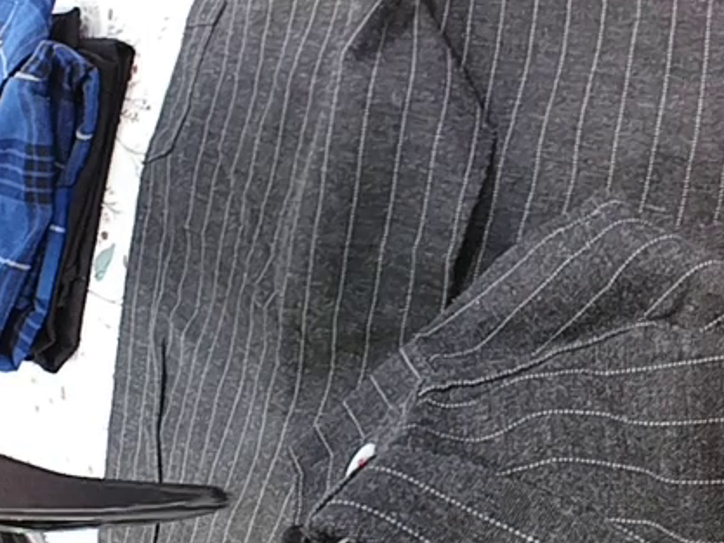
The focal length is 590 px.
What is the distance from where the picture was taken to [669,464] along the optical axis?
107mm

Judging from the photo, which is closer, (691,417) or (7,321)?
(691,417)

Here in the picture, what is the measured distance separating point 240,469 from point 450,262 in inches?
5.18

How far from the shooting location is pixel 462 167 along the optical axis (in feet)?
0.573

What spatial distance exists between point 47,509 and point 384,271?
0.416 feet

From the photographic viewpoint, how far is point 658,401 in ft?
0.367

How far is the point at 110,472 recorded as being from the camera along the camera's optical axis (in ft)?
1.008

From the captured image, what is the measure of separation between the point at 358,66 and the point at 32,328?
275mm

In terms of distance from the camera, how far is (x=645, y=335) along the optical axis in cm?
11.9

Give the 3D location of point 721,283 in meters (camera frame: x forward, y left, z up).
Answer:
(0.114, -0.079, -0.003)

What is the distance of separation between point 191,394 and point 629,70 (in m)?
0.225

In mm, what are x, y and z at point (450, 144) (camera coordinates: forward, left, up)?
(175, -27, 38)

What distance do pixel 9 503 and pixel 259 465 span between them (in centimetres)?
13.9

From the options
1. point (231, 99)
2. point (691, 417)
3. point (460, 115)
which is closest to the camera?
point (691, 417)

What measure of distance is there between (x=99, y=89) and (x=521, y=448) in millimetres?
300

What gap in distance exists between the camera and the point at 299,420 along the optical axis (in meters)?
0.220

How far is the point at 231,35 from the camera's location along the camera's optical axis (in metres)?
0.237

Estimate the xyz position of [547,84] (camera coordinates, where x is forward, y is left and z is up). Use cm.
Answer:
(17.1, -5.8, 5.7)

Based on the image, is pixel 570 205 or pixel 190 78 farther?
pixel 190 78

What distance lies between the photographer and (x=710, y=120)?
0.462ft

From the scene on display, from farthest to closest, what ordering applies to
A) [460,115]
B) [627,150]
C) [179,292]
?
1. [179,292]
2. [460,115]
3. [627,150]

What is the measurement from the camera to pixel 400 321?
7.71 inches

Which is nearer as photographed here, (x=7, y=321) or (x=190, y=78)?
(x=190, y=78)
